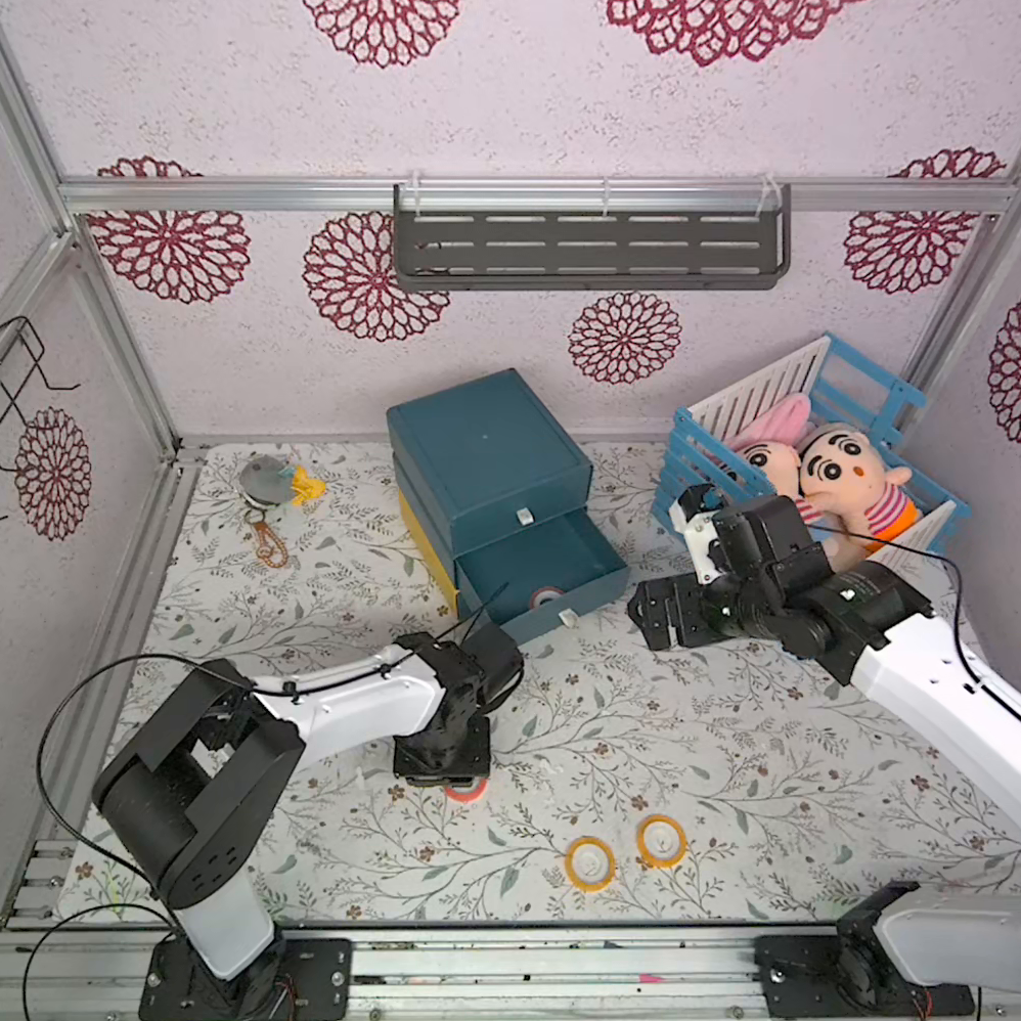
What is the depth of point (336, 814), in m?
0.86
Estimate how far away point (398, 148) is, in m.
0.92
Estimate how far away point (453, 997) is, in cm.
75.1
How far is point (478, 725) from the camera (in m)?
0.83
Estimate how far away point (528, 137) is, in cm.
91.9
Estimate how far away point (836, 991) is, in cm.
74.7
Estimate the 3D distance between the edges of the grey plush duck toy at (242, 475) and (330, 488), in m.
0.13
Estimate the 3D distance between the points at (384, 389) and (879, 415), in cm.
72.9
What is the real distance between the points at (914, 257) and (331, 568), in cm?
92.1
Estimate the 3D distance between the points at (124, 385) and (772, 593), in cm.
99.5
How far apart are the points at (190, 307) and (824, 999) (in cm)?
113.1
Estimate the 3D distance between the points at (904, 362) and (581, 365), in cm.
50.1
